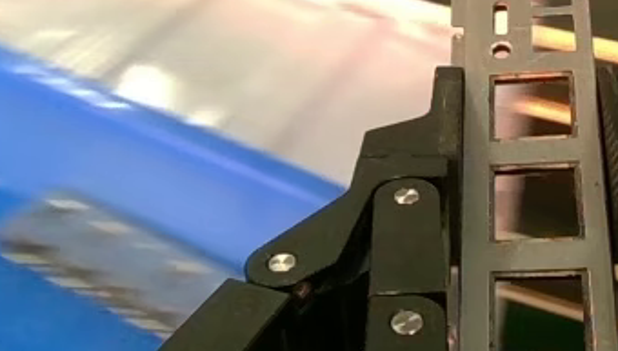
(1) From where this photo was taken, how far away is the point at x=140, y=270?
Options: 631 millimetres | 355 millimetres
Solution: 355 millimetres
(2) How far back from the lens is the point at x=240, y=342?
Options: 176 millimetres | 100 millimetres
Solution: 100 millimetres
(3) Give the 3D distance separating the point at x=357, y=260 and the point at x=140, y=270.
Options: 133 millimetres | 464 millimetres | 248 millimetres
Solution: 248 millimetres
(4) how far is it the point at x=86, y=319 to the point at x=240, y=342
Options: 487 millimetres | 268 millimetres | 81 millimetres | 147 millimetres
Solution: 268 millimetres
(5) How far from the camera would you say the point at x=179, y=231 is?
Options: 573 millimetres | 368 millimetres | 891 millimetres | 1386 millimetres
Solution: 368 millimetres
